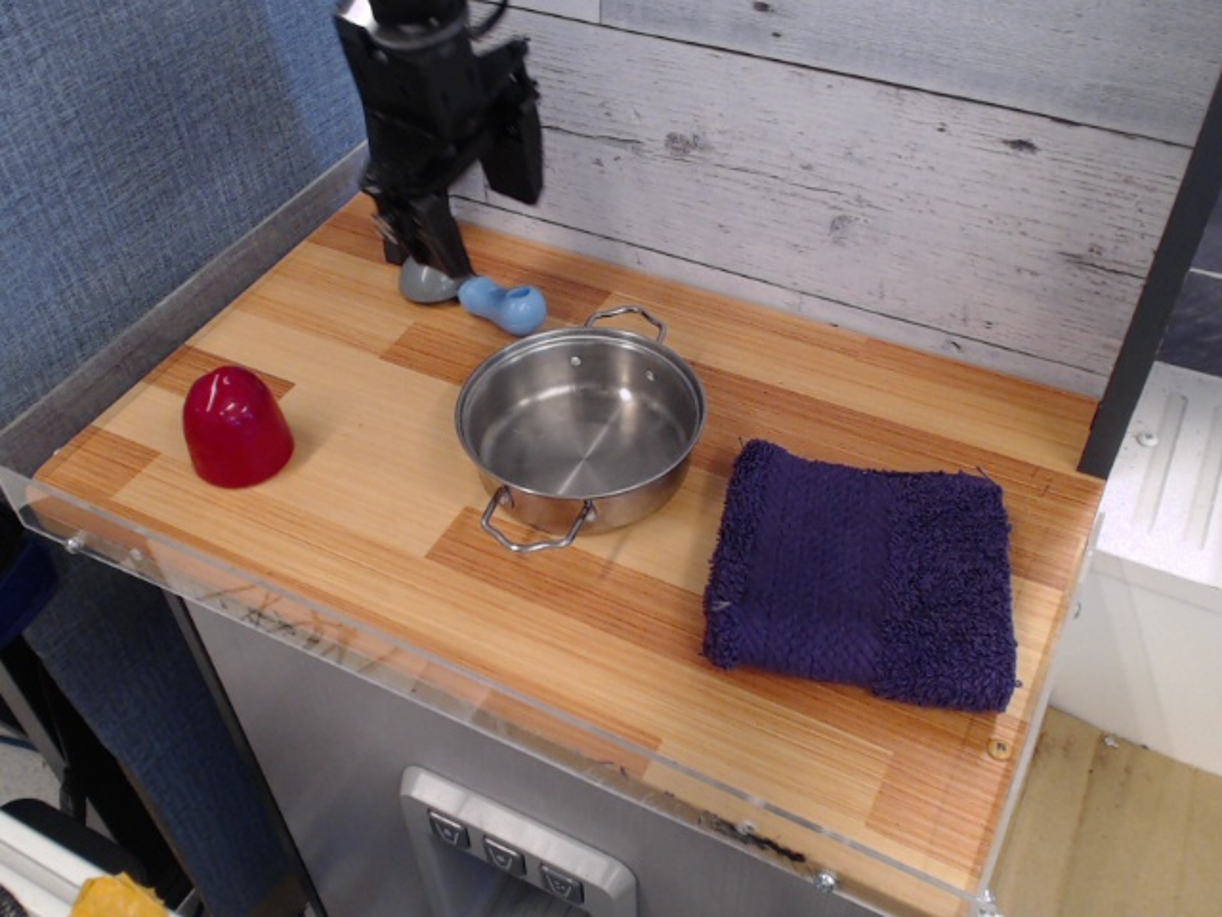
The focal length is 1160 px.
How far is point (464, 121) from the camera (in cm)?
46.6
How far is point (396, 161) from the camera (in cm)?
45.7
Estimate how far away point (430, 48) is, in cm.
42.6
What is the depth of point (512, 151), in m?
0.510
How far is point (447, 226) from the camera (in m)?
0.479
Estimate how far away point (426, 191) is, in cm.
46.6
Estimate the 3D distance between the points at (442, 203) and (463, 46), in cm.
6.1
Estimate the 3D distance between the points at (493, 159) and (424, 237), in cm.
6.8
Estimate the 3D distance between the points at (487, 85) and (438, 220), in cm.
6.0
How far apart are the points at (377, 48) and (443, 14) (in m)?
0.034
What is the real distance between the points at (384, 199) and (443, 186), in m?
0.033
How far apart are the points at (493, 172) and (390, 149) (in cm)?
7.8
